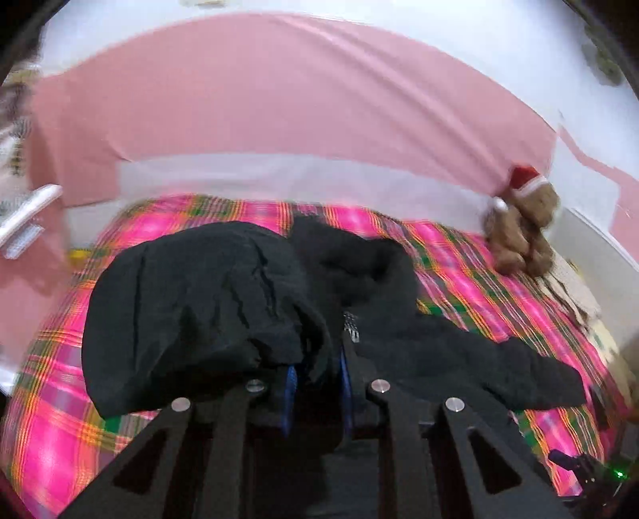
[INFO] point (409, 264) camera range: 16.0 in
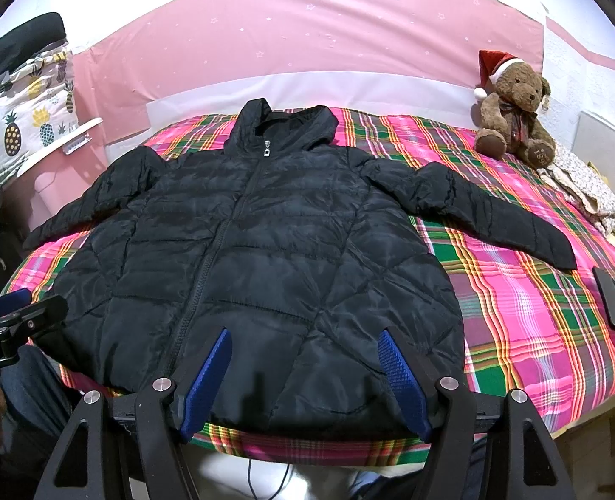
[INFO] point (503, 250) camera range: 13.1 in
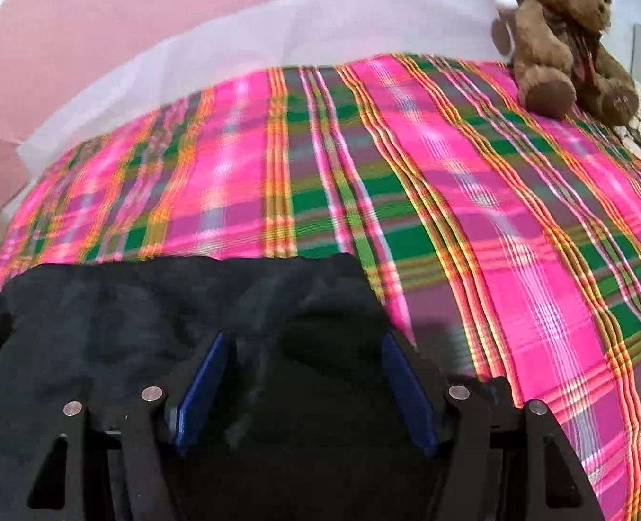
[INFO] point (275, 87) camera range: 18.4 in
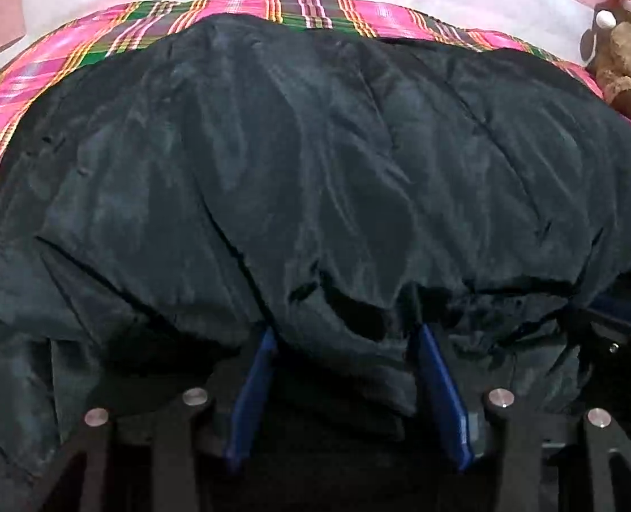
[INFO] point (163, 333) camera range: 4.2 in
